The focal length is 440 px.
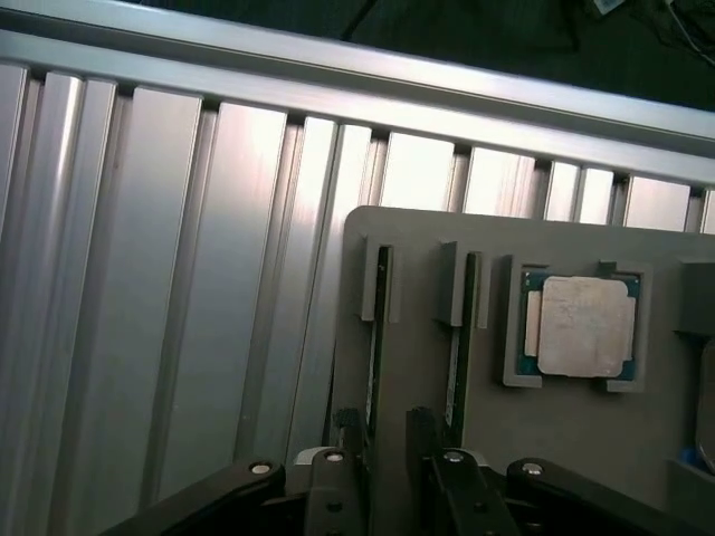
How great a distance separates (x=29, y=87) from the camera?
0.200 meters

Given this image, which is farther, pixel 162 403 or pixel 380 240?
pixel 162 403

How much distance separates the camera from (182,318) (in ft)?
0.661

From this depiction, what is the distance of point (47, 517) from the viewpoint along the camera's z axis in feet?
0.652

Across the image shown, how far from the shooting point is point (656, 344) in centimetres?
20.5

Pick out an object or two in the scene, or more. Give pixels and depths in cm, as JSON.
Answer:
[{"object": "grey holder", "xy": [547, 419], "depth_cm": 20.2}, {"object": "ribbed aluminium table", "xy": [168, 279], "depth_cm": 20.1}, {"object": "ram", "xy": [380, 324], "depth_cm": 17.9}, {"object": "processor chip", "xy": [582, 326], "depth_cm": 18.9}]

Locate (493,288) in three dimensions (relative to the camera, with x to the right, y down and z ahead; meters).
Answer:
(0.062, 0.007, 0.198)

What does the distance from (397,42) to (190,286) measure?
3.333 ft

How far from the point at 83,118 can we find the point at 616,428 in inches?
11.25

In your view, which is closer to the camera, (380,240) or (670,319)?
(380,240)

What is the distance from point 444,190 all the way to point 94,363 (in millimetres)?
180

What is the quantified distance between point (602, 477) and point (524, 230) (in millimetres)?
121

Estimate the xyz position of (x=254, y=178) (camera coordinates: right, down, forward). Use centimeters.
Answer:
(-4.7, -4.4, 20.2)

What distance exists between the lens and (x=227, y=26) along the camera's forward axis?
0.650ft

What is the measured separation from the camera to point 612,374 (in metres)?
0.190

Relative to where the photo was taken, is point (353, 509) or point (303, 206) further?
point (303, 206)

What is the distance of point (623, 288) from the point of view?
0.190 m

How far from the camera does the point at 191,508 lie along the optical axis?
0.081m
